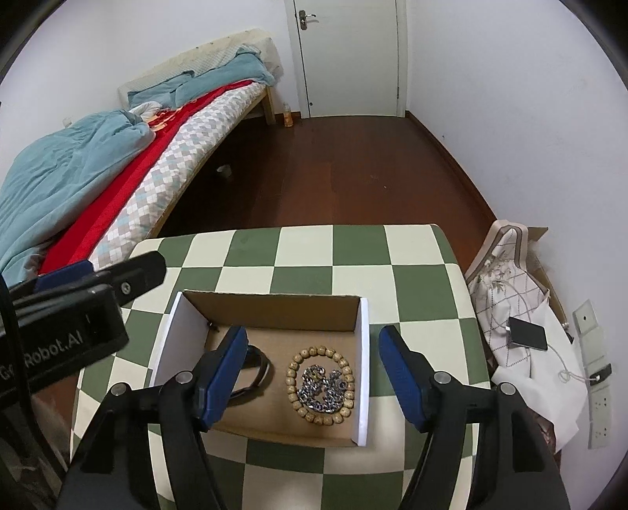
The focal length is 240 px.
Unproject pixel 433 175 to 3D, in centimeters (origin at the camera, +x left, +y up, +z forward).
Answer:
(-69.1, 51.9, 119.5)

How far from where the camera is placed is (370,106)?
1.770m

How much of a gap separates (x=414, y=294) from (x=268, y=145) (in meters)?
1.658

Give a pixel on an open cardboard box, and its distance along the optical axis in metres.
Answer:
[271, 310], 0.228 metres

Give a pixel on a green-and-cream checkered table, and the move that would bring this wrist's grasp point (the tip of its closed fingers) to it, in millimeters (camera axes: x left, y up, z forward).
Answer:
(416,275), offset (-131, 26, 160)

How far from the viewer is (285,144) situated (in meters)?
1.567

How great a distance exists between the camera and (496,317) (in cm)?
47.6

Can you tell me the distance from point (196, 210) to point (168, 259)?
96.7cm

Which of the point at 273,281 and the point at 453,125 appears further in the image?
the point at 453,125

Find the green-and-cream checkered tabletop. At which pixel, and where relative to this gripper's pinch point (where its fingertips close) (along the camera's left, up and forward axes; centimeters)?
(353,251), offset (-5.4, 5.7, 19.2)

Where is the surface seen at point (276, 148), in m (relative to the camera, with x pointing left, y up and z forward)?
(0.250, 0.816, 1.527)

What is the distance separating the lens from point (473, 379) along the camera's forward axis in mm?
199

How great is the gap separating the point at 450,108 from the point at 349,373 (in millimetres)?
1538

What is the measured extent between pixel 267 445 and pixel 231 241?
11.27 inches

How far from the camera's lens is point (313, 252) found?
327 mm

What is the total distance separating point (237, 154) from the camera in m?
1.553

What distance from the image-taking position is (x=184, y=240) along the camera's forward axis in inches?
14.79

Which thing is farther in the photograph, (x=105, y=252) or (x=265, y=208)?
(x=265, y=208)

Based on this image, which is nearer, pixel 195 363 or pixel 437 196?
pixel 195 363

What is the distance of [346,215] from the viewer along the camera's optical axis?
3.396 ft
